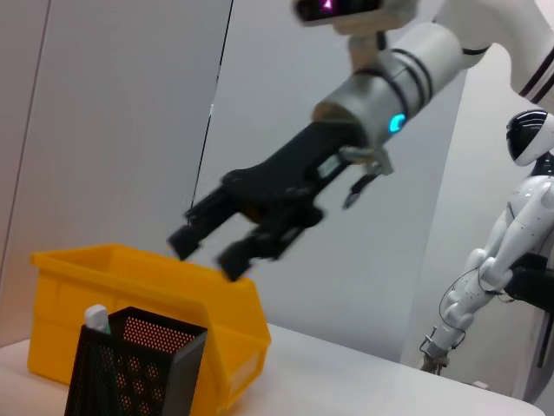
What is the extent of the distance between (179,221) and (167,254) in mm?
61

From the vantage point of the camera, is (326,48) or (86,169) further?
(326,48)

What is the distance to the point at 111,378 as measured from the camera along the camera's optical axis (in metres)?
0.37

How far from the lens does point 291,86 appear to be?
88.8cm

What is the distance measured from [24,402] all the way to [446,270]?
7.566 ft

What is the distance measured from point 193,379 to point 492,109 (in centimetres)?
237.9

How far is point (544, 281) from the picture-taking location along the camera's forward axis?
73.91 inches

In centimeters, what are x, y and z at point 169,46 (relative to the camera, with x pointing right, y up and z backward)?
(-15.3, 23.1, -76.1)

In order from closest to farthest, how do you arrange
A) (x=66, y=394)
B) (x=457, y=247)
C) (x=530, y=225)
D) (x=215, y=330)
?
(x=66, y=394) < (x=215, y=330) < (x=530, y=225) < (x=457, y=247)

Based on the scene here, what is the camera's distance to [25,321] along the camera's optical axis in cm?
59.9

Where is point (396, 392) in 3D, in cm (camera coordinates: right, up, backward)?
(15.3, -23.6, -68.3)

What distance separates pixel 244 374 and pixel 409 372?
1.122 feet

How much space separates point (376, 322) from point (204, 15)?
561mm

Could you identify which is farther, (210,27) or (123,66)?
(210,27)

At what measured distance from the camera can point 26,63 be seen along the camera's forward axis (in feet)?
1.72

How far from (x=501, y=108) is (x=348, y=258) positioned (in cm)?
190.4

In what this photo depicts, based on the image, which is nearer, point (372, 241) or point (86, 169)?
point (86, 169)

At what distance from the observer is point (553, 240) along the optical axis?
1906mm

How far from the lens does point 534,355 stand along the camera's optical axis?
1962 millimetres

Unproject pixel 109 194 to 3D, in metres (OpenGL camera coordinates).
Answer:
(-0.220, 0.017, -0.697)

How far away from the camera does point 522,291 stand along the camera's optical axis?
1902 mm

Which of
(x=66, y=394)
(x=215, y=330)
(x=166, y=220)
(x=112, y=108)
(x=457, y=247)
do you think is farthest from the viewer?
(x=457, y=247)

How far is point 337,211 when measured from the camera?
87.6cm
